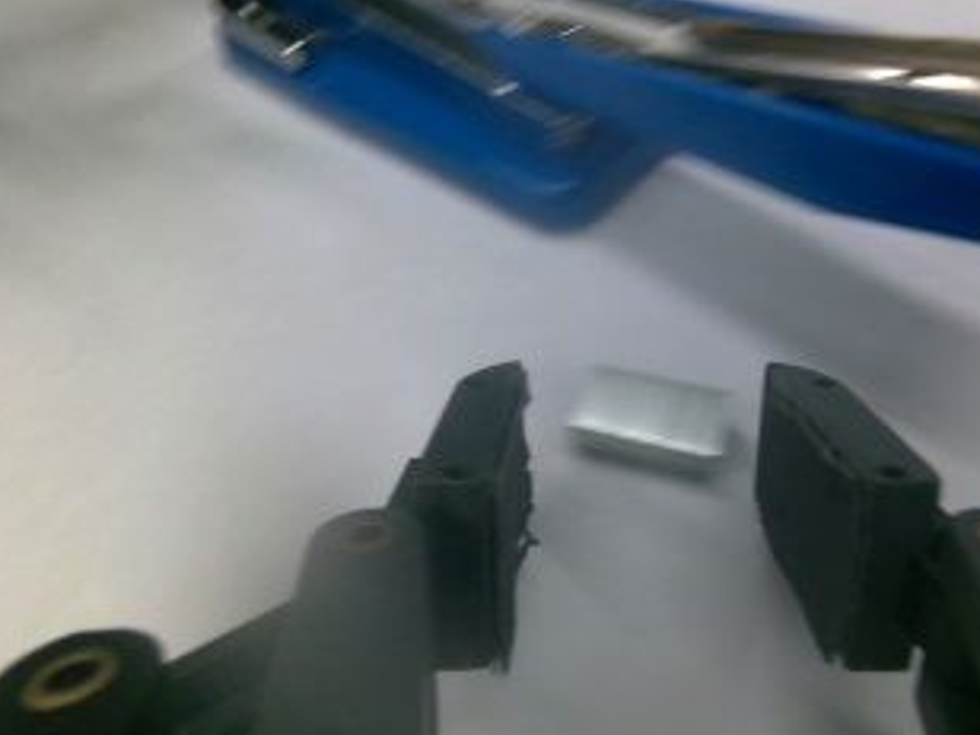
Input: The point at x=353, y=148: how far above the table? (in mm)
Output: About 0 mm.
